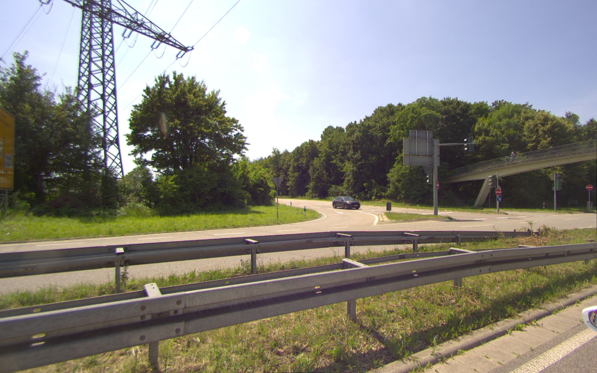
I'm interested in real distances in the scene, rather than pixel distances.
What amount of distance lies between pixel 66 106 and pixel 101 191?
6019 mm

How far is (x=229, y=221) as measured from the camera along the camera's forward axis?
1752 cm

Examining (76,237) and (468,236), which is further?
(76,237)

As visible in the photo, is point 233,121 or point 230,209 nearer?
point 230,209

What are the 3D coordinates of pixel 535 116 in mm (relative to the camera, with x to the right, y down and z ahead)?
(39764, -11790, 51786)

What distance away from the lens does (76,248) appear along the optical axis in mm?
8898

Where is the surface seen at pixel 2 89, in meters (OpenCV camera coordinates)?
(-18.01, -5.77, 18.51)

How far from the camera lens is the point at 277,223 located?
17.2 metres

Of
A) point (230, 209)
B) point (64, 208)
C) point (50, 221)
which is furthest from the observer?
point (230, 209)

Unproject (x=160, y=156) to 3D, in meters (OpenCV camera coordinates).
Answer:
(-13.11, -2.90, 28.61)

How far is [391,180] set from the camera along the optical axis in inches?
2305

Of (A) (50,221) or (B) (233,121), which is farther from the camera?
(B) (233,121)

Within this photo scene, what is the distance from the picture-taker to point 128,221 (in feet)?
51.8

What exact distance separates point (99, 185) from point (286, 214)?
12.9 meters

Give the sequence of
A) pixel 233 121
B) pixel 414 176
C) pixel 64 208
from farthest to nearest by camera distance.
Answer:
pixel 414 176
pixel 233 121
pixel 64 208

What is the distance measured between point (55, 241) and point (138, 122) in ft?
50.7

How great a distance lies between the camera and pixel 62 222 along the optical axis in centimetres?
1400

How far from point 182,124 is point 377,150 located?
4893 cm

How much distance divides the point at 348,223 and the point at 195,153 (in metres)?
18.7

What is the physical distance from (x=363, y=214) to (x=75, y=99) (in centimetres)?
2314

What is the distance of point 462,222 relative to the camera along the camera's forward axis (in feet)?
55.1

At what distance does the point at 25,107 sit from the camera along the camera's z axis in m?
17.1

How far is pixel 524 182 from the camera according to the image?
46.7m
